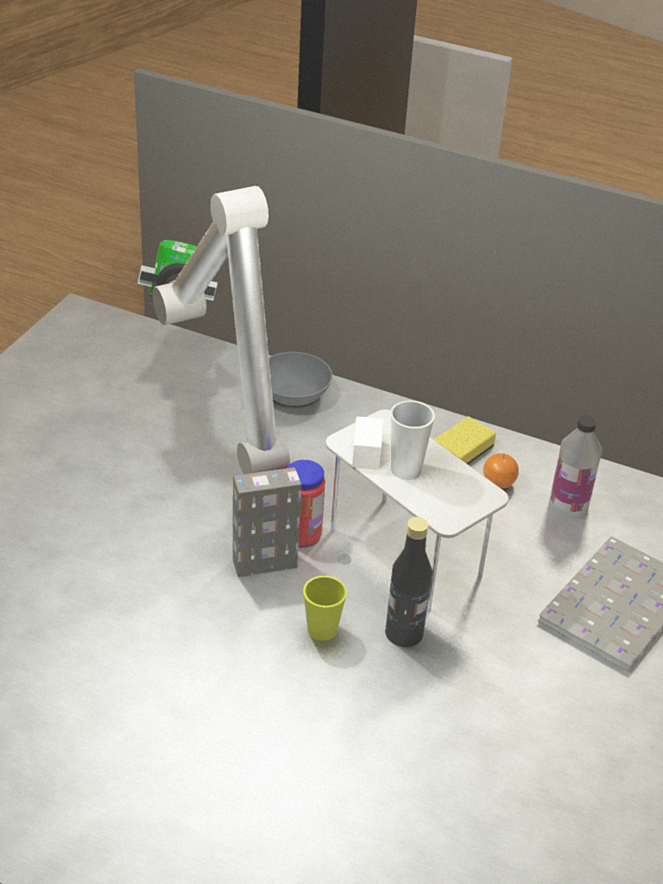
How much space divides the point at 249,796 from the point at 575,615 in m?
0.61

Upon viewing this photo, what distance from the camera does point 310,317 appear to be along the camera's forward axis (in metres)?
2.92

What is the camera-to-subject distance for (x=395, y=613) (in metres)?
2.02

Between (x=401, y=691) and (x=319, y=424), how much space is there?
25.10 inches

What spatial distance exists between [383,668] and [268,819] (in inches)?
12.55

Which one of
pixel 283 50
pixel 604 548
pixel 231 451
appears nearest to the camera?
pixel 604 548

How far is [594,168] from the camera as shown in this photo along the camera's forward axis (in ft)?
15.43

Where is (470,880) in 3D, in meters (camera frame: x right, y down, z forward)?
(0.182, 0.573, 1.749)

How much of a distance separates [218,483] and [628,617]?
2.392 feet

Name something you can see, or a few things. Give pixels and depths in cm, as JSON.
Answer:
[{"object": "box", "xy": [266, 521], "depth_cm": 209.1}, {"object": "cup", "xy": [409, 438], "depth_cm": 201.0}]

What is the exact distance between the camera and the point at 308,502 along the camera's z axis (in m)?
2.15

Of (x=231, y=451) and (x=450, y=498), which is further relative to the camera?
(x=231, y=451)

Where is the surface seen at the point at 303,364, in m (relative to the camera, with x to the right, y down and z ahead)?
(-0.054, -0.148, 2.558)

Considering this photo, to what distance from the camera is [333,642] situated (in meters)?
2.06

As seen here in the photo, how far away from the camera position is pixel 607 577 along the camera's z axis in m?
2.18

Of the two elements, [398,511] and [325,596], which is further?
[398,511]

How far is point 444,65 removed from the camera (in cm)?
398.7

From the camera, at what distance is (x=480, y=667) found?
203.2 centimetres
